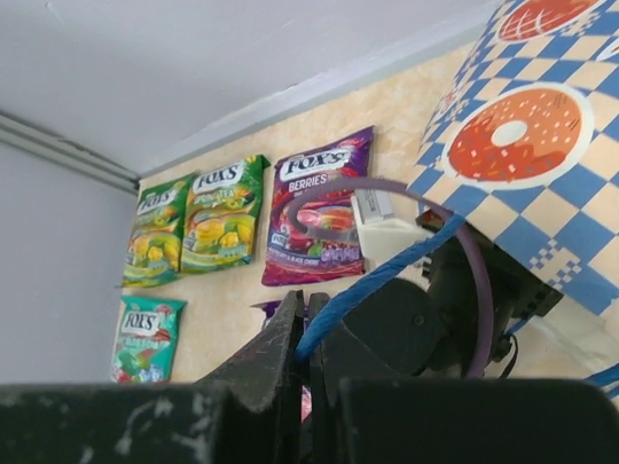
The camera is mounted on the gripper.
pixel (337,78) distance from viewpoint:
55.3 cm
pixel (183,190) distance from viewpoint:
64.8 cm
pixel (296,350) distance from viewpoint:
9.8 cm
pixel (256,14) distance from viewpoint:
49.0 cm
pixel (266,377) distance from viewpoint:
8.2 cm
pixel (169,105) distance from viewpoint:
64.7 cm
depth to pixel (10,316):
63.9 cm
